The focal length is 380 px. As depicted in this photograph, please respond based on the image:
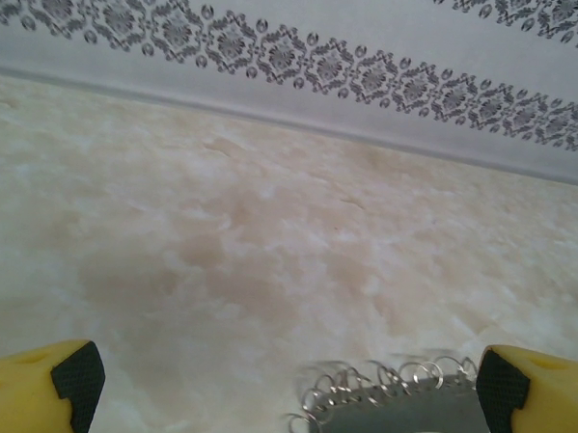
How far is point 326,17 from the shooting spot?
0.421 m

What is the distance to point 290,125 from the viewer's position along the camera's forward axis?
0.509m

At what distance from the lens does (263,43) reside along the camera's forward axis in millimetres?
435

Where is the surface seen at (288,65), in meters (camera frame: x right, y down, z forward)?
(-0.001, -0.181, 0.456)

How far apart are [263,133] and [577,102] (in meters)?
0.443

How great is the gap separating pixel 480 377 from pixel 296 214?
29.3 cm

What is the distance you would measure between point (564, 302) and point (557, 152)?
298 millimetres

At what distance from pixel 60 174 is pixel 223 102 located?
22.0 centimetres

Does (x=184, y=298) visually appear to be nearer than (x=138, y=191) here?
Yes

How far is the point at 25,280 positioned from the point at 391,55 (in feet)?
1.433

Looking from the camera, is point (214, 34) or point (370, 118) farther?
point (370, 118)

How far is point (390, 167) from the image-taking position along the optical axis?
19.04 inches

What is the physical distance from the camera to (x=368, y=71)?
0.471 meters

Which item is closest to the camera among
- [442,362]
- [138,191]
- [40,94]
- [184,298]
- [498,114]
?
[184,298]

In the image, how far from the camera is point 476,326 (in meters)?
0.349

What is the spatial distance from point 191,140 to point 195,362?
0.241 m

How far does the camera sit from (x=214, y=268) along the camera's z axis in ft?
1.026

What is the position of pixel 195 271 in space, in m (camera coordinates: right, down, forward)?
(-0.076, 0.044, 0.305)

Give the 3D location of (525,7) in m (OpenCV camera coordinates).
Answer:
(0.267, -0.236, 0.430)

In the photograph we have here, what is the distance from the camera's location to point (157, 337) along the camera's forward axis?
0.262 meters

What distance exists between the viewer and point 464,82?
1.618ft

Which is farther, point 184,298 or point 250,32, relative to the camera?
point 250,32

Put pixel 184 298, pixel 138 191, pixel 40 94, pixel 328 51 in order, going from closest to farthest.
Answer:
pixel 184 298 → pixel 138 191 → pixel 40 94 → pixel 328 51
